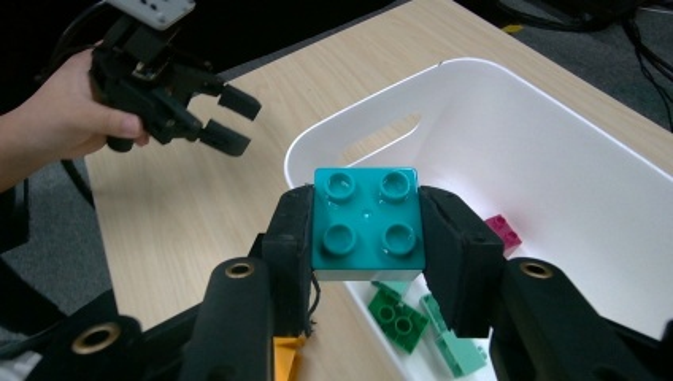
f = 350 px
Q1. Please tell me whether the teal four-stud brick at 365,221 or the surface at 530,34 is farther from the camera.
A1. surface at 530,34

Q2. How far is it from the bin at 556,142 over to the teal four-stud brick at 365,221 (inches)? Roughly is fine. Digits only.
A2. 8

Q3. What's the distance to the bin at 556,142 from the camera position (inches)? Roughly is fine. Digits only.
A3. 9

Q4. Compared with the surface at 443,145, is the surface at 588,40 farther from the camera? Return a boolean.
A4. True

